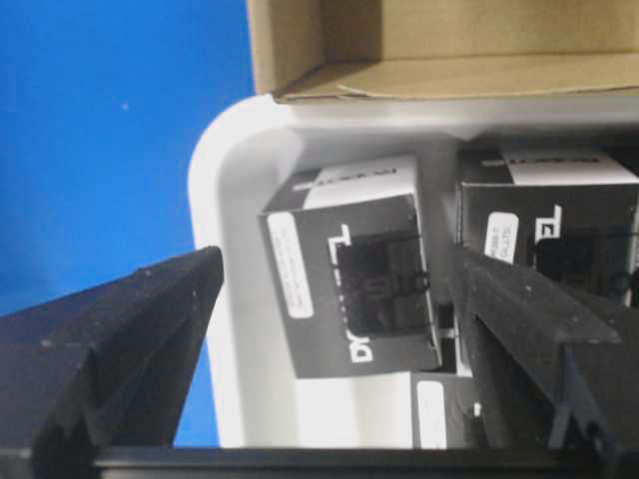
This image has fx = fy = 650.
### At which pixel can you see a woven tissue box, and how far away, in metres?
No woven tissue box in view, so I can't say.

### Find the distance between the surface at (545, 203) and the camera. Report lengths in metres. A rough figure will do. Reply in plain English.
0.18 m from the camera.

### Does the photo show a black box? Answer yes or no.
yes

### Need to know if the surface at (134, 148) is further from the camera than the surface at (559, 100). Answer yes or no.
yes

